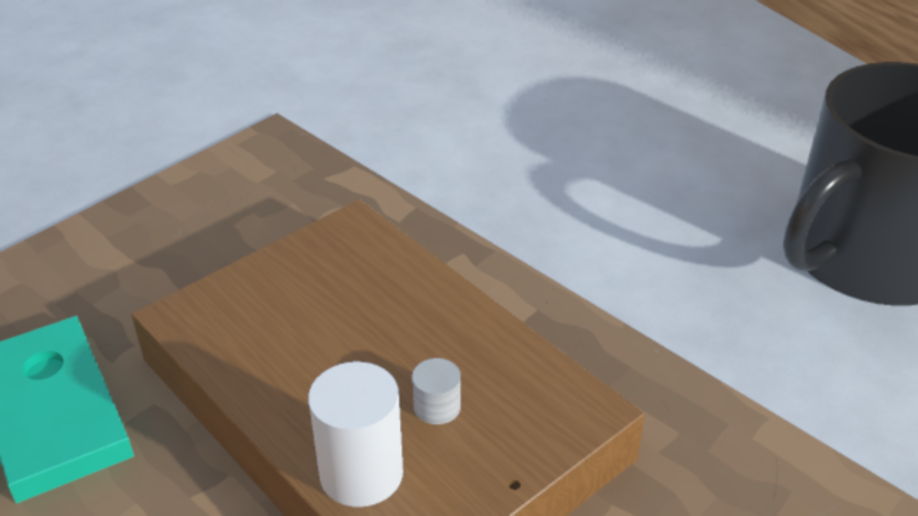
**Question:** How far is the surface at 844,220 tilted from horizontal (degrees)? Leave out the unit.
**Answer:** 90

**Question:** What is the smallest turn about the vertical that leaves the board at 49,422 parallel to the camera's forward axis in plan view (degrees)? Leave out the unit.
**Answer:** 29

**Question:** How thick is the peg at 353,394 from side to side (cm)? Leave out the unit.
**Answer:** 3.2

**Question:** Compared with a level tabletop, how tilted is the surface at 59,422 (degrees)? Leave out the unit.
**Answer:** 0

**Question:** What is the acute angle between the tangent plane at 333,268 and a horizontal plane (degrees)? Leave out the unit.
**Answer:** 0

